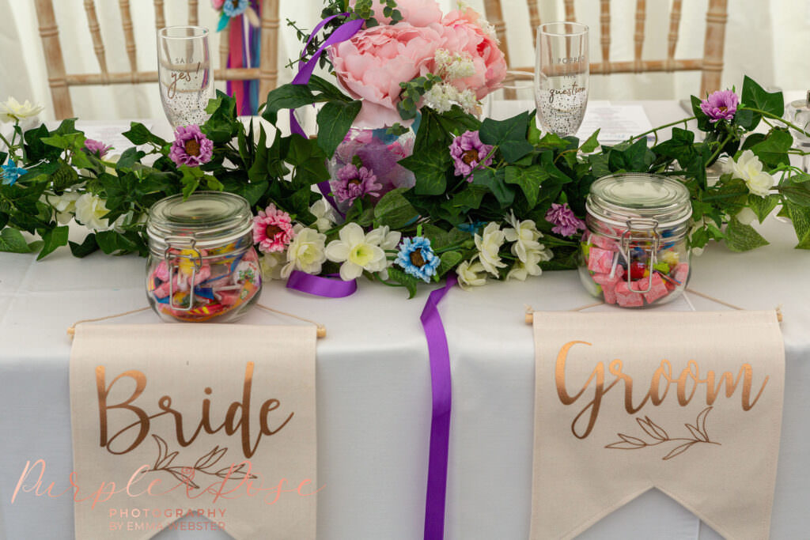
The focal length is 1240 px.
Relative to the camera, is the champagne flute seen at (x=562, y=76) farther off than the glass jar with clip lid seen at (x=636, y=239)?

yep

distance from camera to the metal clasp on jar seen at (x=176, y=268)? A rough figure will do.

approx. 1.2 meters

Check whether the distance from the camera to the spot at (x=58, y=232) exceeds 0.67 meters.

yep

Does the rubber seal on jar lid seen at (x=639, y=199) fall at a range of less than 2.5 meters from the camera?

yep

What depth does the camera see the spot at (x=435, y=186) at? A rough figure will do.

approx. 1.3 meters

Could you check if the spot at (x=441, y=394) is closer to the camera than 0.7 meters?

nope

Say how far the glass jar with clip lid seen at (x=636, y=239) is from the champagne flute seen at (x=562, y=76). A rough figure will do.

approx. 0.3 meters

